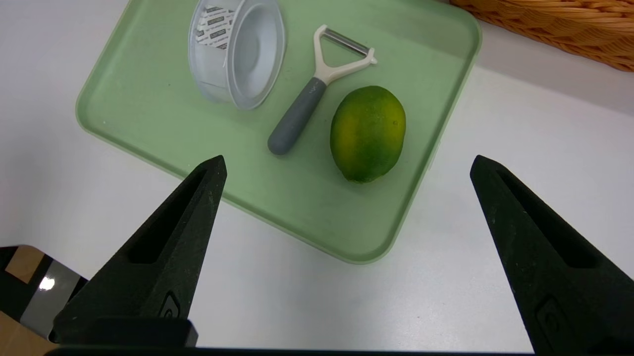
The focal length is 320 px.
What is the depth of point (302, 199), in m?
0.318
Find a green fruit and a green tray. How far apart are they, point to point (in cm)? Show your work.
Green fruit: pixel (368, 120), depth ≈ 25.4 cm
Green tray: pixel (144, 109), depth ≈ 36.0 cm
Difference across the image ≈ 23.8 cm
Depth difference = 36.0 - 25.4 = 10.6 cm
Straight-line distance = √(difference across the image² + depth difference²) = √(23.8² + 10.6²) = 26.1 cm
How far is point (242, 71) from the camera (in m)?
0.287
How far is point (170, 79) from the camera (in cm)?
36.0
